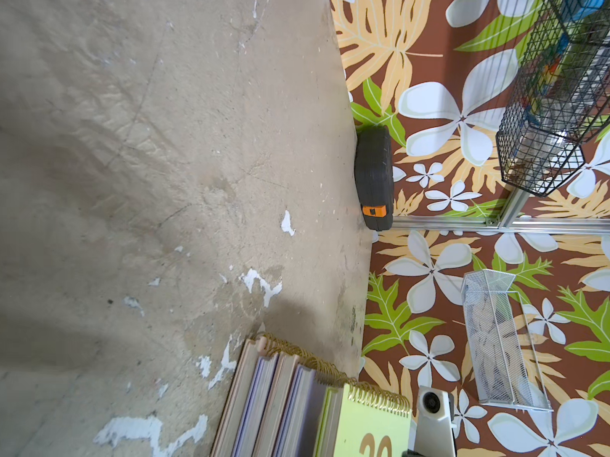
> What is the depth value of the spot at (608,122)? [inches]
12.3in
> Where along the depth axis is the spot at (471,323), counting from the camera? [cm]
61.1cm
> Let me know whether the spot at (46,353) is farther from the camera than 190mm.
no
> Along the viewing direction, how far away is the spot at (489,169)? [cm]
59.2cm
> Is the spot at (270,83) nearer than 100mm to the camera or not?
no
